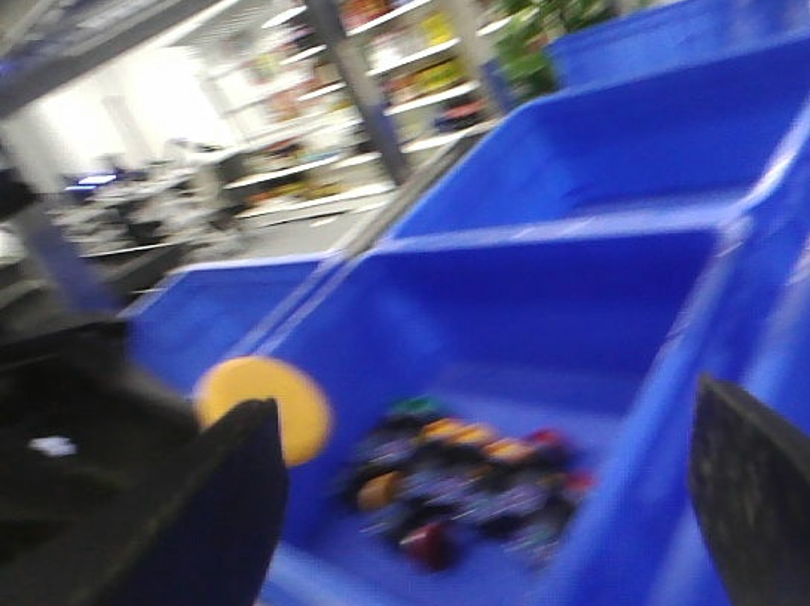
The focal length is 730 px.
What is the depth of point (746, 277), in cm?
45.8
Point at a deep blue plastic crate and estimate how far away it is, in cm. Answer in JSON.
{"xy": [708, 25], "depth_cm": 151.3}
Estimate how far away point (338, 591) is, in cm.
38.4
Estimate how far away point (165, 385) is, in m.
0.255
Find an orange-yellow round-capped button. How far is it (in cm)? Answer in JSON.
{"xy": [240, 379], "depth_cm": 21.8}
